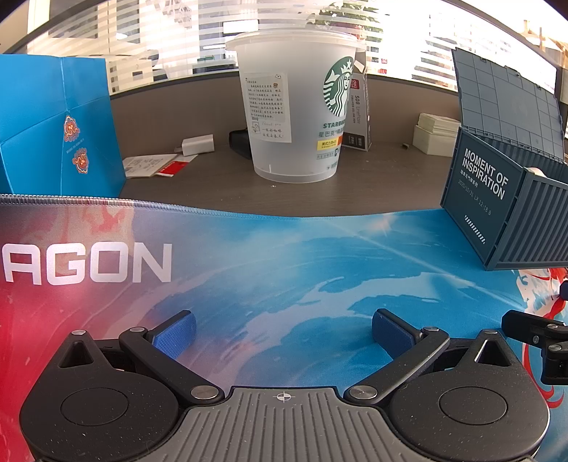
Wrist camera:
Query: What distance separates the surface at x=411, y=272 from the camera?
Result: about 19.0cm
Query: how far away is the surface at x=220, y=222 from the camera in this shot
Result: about 21.1cm
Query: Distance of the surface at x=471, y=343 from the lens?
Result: about 7.5cm
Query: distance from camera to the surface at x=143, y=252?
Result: about 17.6cm
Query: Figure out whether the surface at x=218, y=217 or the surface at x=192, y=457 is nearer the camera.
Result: the surface at x=192, y=457
